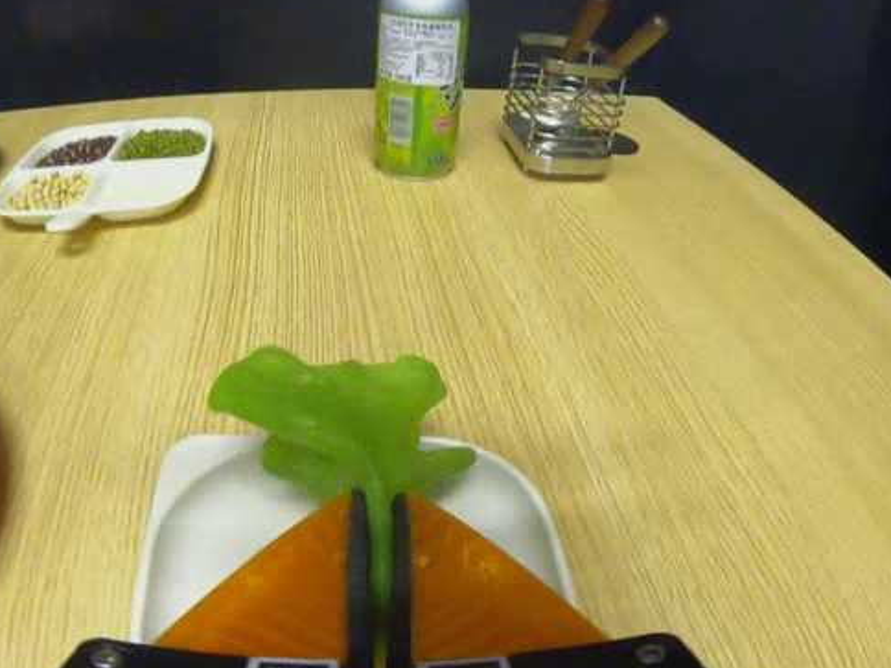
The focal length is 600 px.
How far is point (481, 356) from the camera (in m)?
0.290
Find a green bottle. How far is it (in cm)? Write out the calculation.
Pixel: (420, 63)
Edge pixels: (375, 50), (465, 55)
Span in the image = √((465 − 375)² + (55 − 50)²) = 90 px
Physical span ≈ 6.5 cm
Depth = focal length × physical span ÷ span in the image = 600 × 6.5 ÷ 90 = 43.3 cm
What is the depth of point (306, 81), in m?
0.721
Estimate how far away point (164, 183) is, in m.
0.426
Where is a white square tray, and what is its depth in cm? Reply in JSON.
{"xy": [219, 506], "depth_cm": 20.3}
